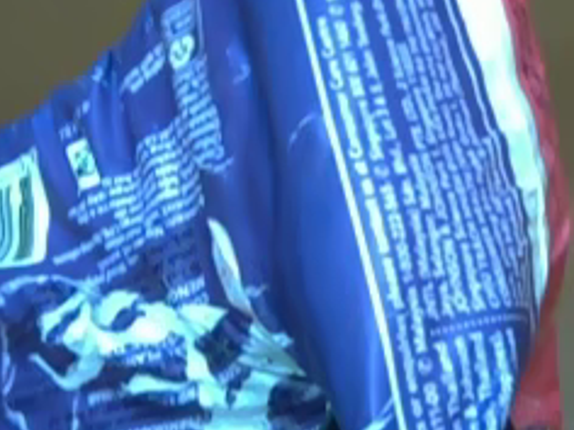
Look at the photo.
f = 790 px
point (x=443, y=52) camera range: 0.079 m.
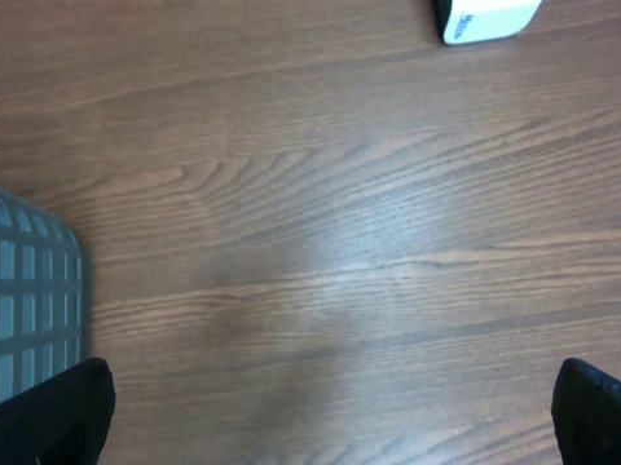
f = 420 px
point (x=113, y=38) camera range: 0.435 m.
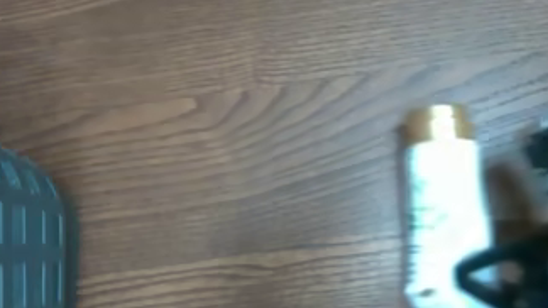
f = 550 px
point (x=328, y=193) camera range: 0.403 m.
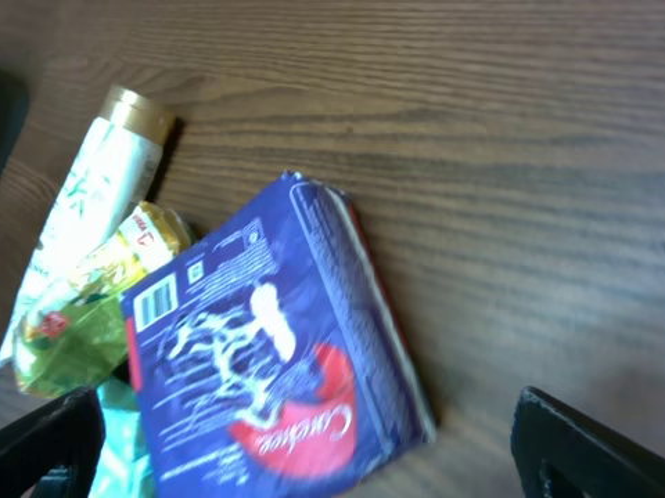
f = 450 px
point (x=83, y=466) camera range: 0.085 m.
